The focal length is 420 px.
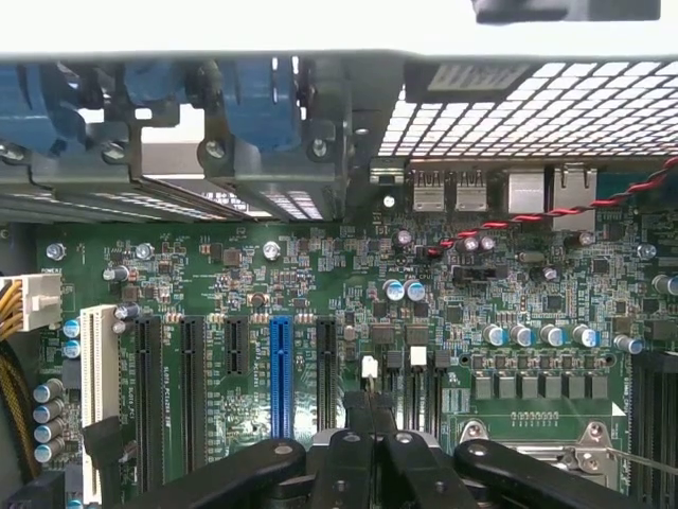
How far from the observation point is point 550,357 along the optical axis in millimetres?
193

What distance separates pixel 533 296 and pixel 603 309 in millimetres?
33

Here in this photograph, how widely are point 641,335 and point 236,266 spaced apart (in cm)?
19.1

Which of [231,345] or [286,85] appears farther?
[231,345]

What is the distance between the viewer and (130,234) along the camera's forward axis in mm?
195

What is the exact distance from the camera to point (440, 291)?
19.3 centimetres

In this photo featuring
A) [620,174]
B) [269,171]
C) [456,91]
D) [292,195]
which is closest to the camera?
[456,91]

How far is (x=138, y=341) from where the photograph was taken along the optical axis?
18.6 cm

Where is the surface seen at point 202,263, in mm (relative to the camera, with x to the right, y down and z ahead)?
(-63, 2, 195)

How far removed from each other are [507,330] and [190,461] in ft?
0.527

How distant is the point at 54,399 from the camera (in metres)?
0.195

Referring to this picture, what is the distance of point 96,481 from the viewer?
182mm

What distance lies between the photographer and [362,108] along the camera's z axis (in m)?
0.101

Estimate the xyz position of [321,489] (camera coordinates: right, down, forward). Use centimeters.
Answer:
(-0.3, 4.2, 7.5)

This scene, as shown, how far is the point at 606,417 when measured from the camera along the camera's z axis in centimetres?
19.3

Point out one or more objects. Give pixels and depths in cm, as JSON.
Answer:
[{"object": "processor socket", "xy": [540, 446], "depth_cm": 19.0}, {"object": "motherboard", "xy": [319, 266], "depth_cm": 19.4}]

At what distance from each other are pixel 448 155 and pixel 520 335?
0.089 m
